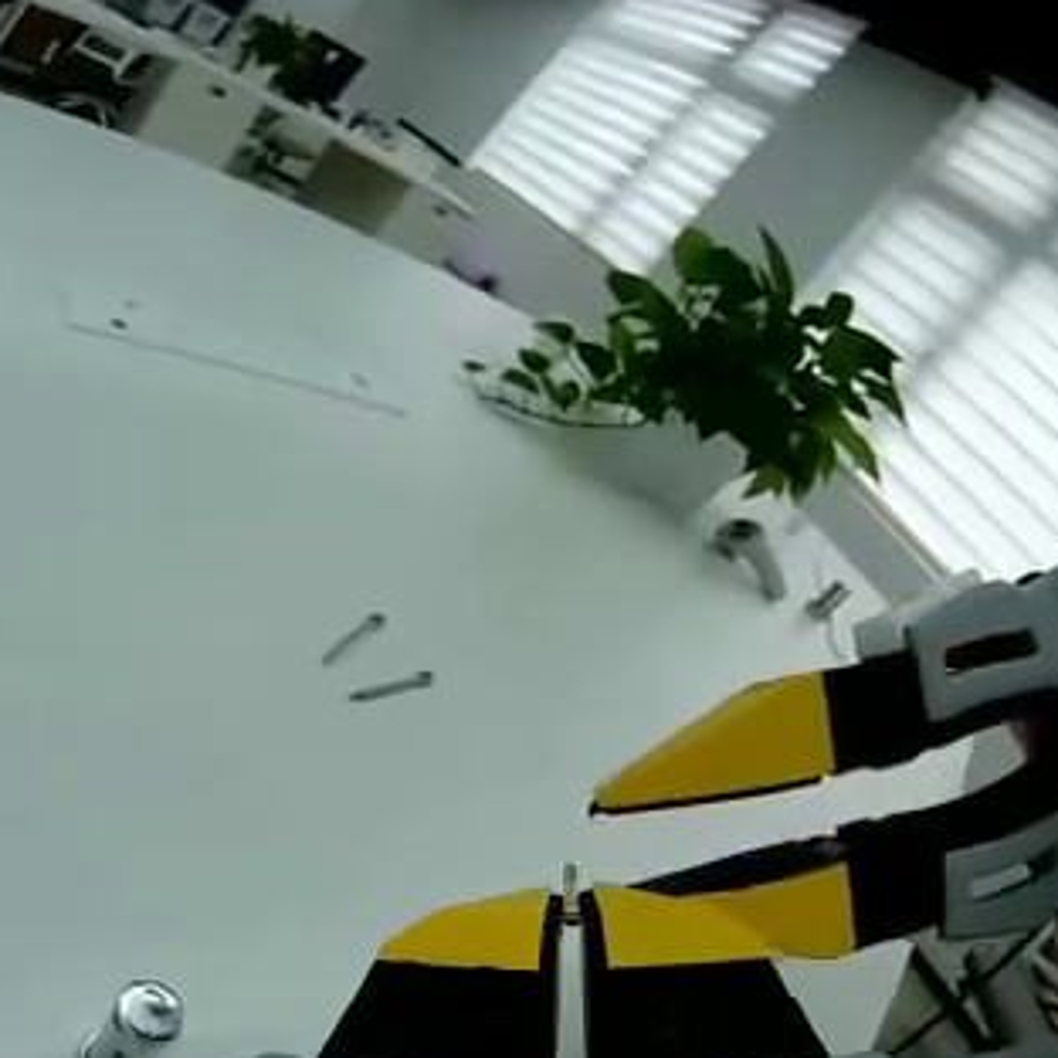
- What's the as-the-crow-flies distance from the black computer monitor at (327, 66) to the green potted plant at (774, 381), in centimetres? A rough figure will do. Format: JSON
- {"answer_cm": 314}
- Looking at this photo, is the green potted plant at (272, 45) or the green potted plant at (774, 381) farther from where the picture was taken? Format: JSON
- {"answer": "green potted plant at (272, 45)"}
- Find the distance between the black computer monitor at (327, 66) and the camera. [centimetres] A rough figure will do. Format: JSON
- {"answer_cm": 261}
